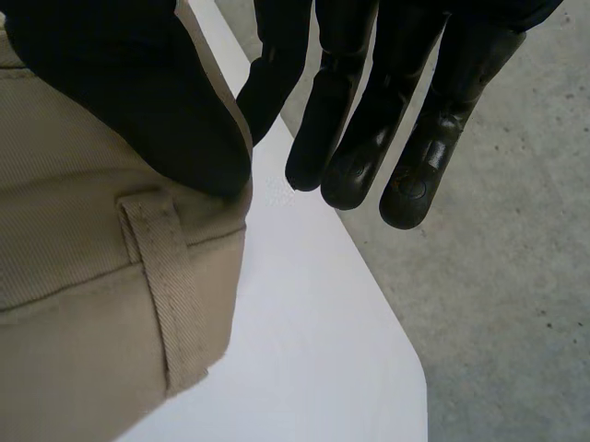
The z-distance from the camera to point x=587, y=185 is 506 millimetres.
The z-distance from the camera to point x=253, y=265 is 321 millimetres.
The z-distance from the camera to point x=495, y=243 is 562 millimetres.
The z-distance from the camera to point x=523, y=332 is 577 millimetres.
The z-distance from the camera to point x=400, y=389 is 491 millimetres.
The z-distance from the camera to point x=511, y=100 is 513 millimetres.
